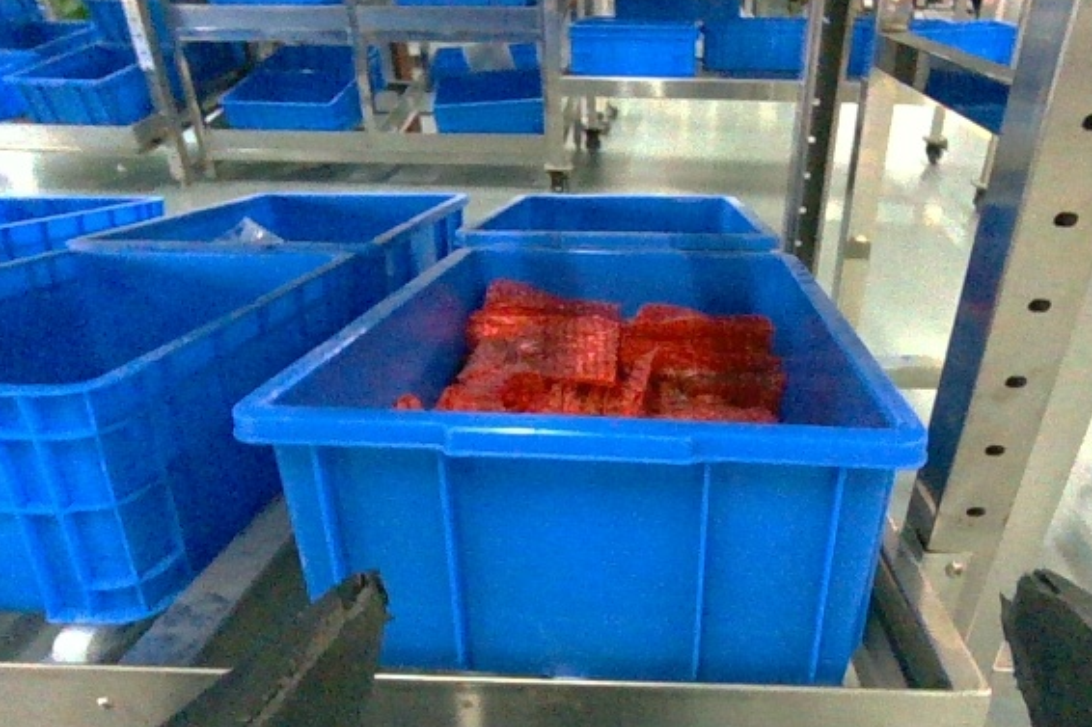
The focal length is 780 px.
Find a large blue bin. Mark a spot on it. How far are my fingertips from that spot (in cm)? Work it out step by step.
Where the fingertips would meet: pixel (685, 595), depth ≈ 10.1 cm
Large blue bin: pixel (545, 546), depth ≈ 41.2 cm
Ahead = object depth - fingertip depth = 41.2 - 10.1 = 31.1 cm
Right of the fingertips ≈ -4.7 cm
Down from the fingertips ≈ 4.4 cm
Total distance = √(ahead² + right² + down²) = √(31.1² + (-4.7)² + 4.4²) = 31.8 cm
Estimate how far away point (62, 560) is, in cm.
47.5
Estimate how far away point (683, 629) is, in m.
0.430
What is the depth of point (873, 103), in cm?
98.5
